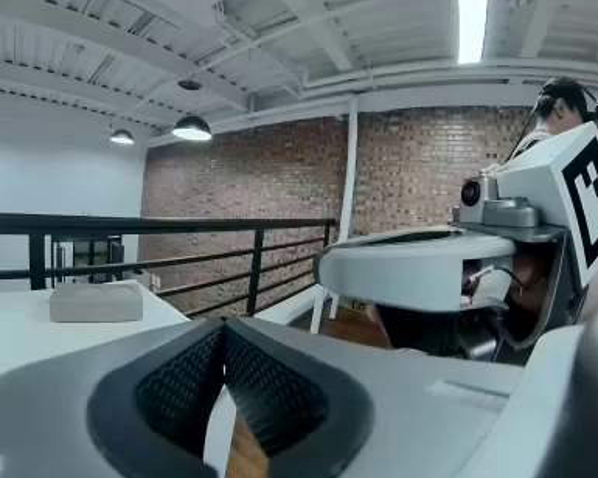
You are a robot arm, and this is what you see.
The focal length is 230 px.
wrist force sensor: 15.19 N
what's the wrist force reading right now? The wrist force sensor reads 15.19 N.
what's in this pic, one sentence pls A fisheye view from a gripper shows its dark textured fingers in front, a flat grey block on a white surface at left, another white gripper-like device with a camera at right, a person in a dark cap, and a brick wall behind a black railing.
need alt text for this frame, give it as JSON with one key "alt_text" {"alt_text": "Wide-angle wrist camera view of dark gripper fingers near a white table, with a black railing and a brick wall behind."}
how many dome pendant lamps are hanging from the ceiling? There are two dome pendant lamps hanging from the ceiling.
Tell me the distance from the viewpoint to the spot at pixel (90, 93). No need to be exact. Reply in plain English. Roughly 9 ft from the viewpoint.
